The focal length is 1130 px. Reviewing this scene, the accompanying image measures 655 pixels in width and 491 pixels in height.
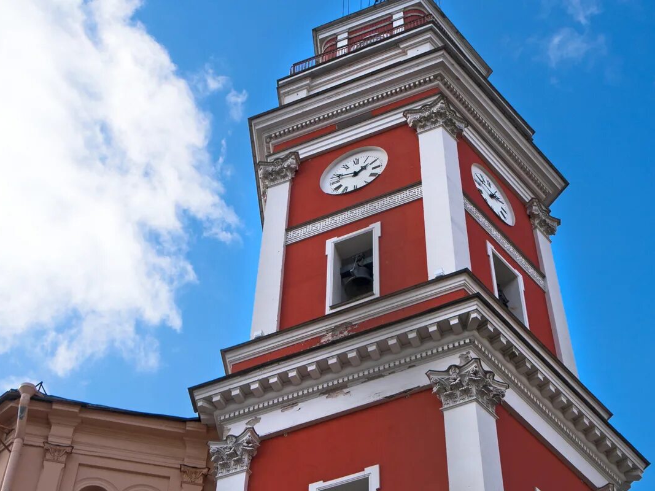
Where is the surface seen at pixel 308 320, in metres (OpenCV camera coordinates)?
(-0.39, 1.53, 23.00)

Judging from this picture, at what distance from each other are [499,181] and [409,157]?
9.71ft

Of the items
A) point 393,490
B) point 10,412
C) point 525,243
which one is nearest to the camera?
point 393,490

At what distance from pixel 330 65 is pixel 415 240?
944 cm

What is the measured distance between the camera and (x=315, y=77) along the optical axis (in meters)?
31.7

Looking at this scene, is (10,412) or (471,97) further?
(471,97)

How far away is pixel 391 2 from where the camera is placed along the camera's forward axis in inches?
1399

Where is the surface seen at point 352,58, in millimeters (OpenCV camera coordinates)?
(698, -5188, 31379)

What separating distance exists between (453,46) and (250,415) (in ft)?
51.3

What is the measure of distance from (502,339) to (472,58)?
16.3 metres

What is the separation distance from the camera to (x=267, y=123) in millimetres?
29242

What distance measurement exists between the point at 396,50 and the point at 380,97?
3.14 metres

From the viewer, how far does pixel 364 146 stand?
2746 cm

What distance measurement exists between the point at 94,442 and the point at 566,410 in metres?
9.42

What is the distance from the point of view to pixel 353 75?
102ft

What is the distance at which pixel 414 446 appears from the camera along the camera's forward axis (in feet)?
63.7

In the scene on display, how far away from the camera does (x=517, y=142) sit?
29.0 metres

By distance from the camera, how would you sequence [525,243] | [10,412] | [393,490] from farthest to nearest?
[525,243]
[10,412]
[393,490]

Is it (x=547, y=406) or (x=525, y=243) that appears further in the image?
(x=525, y=243)

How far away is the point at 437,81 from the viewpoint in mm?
27875

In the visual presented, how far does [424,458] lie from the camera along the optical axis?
19.1m

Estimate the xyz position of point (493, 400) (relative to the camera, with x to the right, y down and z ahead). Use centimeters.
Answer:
(291, 271, 1980)

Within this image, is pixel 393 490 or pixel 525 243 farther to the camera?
pixel 525 243
